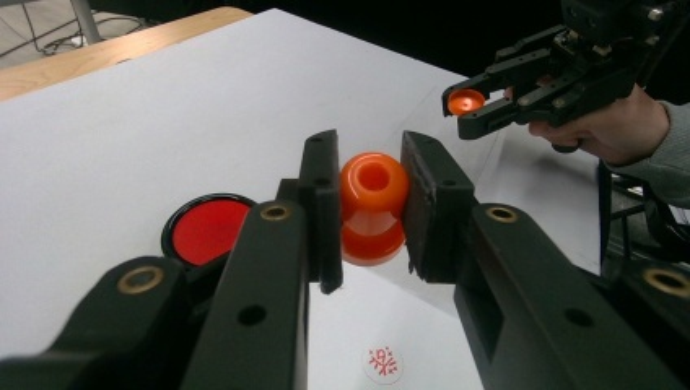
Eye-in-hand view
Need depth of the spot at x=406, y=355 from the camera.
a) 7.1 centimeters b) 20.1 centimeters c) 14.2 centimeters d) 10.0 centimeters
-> b
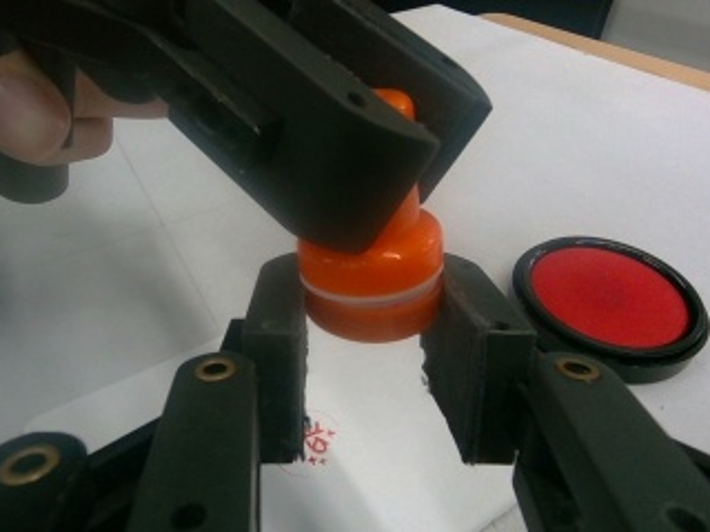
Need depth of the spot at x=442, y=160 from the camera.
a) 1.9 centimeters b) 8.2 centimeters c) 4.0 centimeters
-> b
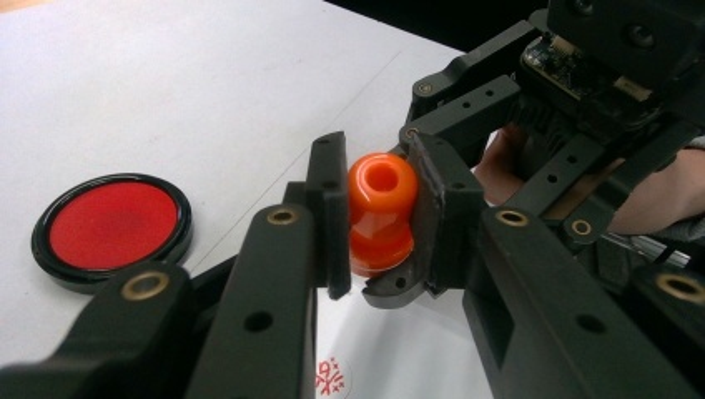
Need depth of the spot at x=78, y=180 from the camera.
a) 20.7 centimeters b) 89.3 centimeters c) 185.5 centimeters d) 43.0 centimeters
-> a
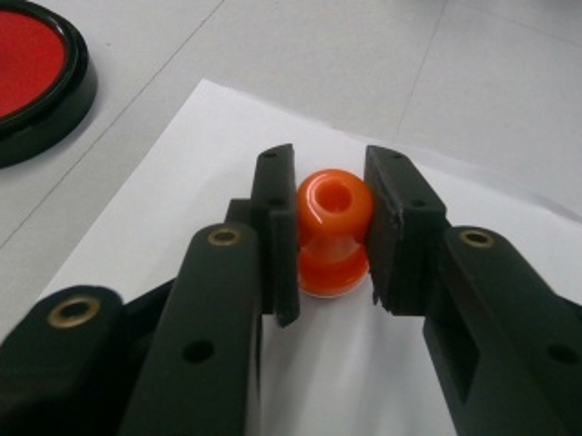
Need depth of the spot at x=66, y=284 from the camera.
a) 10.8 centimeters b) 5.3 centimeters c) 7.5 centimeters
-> a
